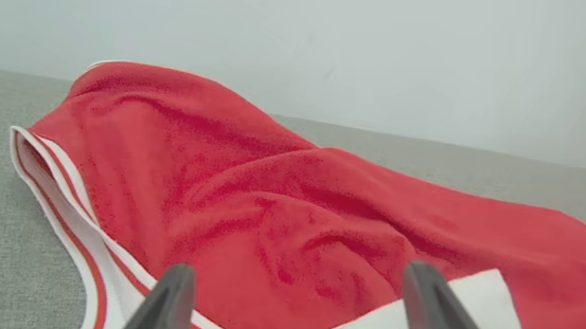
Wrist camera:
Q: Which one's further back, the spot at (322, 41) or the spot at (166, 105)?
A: The spot at (322, 41).
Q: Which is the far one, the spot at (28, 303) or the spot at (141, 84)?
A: The spot at (141, 84).
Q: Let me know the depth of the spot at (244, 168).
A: Roughly 10 in.
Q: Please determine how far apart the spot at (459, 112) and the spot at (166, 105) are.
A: Roughly 20 in.
